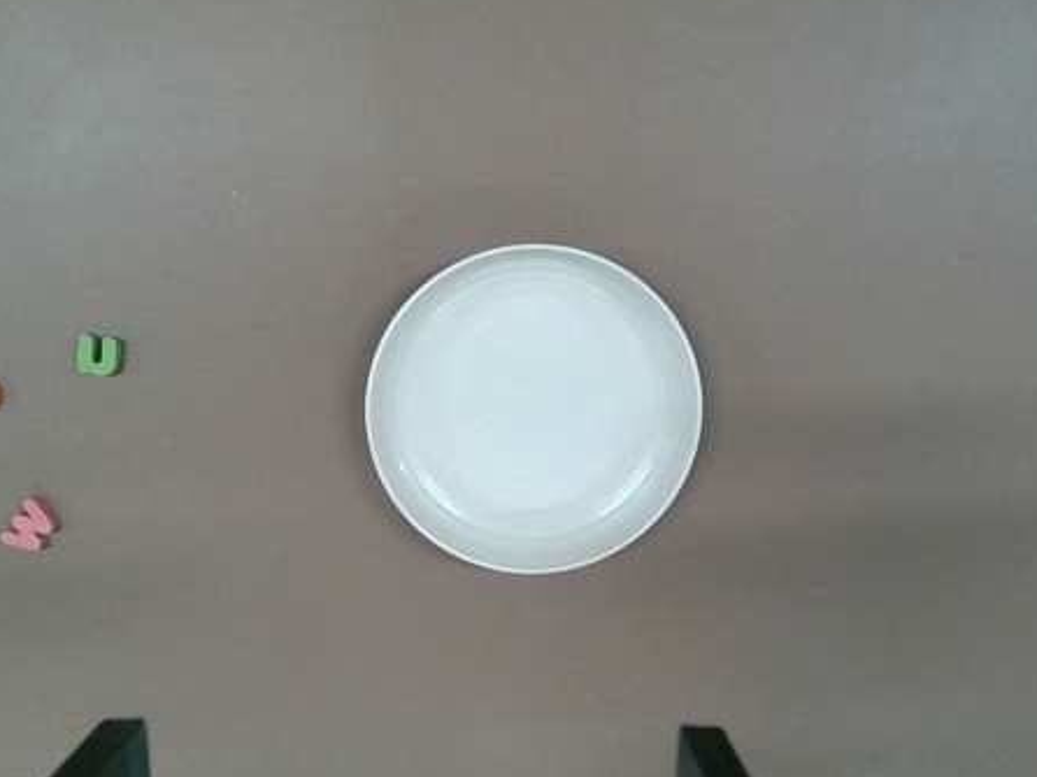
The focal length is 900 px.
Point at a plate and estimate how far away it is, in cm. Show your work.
Pixel: (533, 389)
Opposite edges: (366, 409), (701, 409)
Apparent size = 701 − 366 = 335 px
Physical size ≈ 19.8 cm
Depth = focal length × physical size / apparent size = 900 × 19.8 / 335 = 53.2 cm
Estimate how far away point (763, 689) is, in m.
0.593
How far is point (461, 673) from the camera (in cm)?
59.2
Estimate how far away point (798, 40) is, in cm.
50.7
